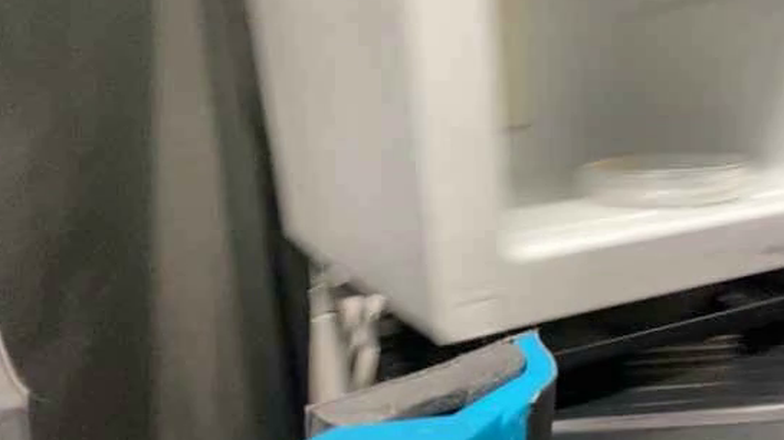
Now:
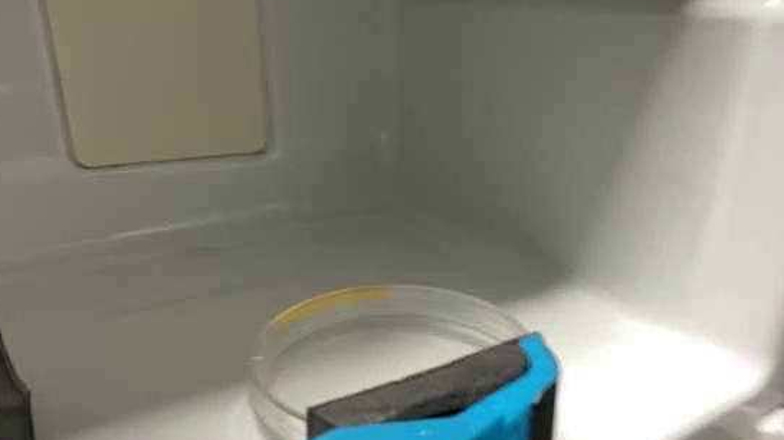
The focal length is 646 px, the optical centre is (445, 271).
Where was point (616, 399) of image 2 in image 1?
out of view
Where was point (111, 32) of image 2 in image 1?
hidden
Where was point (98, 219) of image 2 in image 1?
hidden
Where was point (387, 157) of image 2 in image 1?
[605, 124]
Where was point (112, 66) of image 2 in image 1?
hidden
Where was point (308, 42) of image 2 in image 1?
[556, 45]
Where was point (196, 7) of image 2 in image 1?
[493, 27]
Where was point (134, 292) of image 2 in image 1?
hidden
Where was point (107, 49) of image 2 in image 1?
hidden
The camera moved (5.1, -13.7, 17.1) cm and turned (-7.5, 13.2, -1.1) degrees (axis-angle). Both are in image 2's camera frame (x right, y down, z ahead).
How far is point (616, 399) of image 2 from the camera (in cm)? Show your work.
Same point in image 1: out of view, so can't triangulate
Depth: about 22.7 cm
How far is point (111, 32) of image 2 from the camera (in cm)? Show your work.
Same point in image 1: hidden, so can't triangulate
Depth: about 31.5 cm
